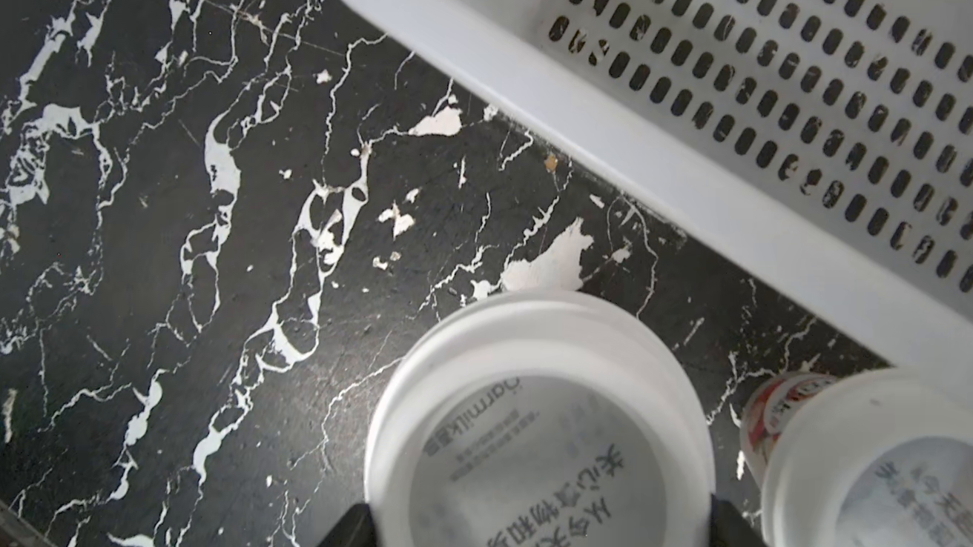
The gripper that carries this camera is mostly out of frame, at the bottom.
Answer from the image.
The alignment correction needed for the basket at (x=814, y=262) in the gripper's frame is 2.0 in to the right and 1.7 in up.
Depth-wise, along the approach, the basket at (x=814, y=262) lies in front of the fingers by 0.9 in.
